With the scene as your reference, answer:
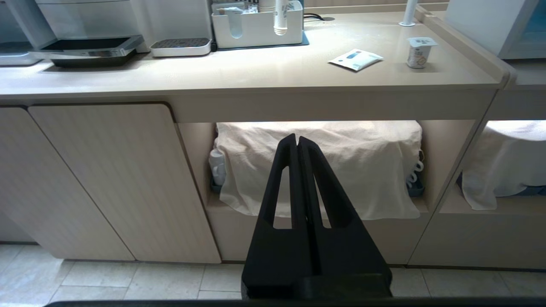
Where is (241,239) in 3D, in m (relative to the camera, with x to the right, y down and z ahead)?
(-0.127, 0.338, 1.130)

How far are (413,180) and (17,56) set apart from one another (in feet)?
4.491

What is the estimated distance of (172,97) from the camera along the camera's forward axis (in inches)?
27.89

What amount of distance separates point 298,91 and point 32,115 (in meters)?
0.743

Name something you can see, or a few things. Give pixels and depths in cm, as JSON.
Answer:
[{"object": "cup", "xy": [418, 52], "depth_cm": 69.0}]

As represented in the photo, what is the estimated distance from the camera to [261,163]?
995 mm

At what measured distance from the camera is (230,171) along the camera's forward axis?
1.003 meters

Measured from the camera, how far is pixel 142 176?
89.9 cm

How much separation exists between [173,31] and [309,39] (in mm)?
451

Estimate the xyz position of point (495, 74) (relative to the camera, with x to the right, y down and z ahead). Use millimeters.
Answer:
(526, -192, 647)

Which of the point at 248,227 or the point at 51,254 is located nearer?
the point at 248,227

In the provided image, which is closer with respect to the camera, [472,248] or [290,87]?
[290,87]

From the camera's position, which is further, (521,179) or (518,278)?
(518,278)

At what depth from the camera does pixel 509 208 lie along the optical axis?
3.153ft

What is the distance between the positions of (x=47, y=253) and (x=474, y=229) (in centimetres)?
189.2

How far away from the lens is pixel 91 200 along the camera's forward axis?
100.9 cm

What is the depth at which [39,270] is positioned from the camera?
1309mm

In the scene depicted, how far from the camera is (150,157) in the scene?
84.1cm
